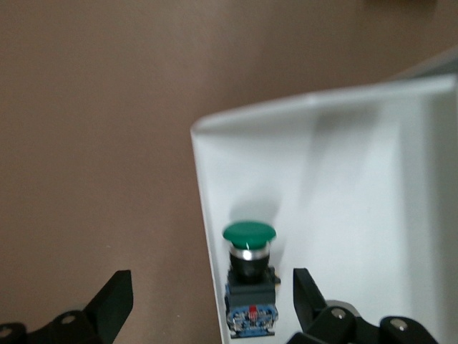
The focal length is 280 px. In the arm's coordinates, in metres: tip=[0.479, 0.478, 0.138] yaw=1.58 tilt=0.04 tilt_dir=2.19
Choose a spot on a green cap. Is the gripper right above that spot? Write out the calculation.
Green cap: at (245, 234)
Where the gripper would land: (215, 218)
Error right in the picture ≈ 0.028 m
Error up in the picture ≈ -0.004 m
Picture right, in the arm's axes = (cos(yaw), sin(yaw)) = (cos(1.58), sin(1.58)) = (-0.009, 1.000)
Picture up, in the arm's axes = (-sin(yaw), cos(yaw)) = (-1.000, -0.009)
Move = error right × picture right + error up × picture up = 0.028 × (-0.009, 1.000) + (-0.004) × (-1.000, -0.009) = (0.004, 0.028) m
New position = tip + move = (0.479, 0.478) + (0.004, 0.028) = (0.483, 0.506) m
Length of the move = √(0.004² + 0.028²) = 0.028 m
Lined up (within 0.02 m)? 0.028 ≥ 0.02, so no
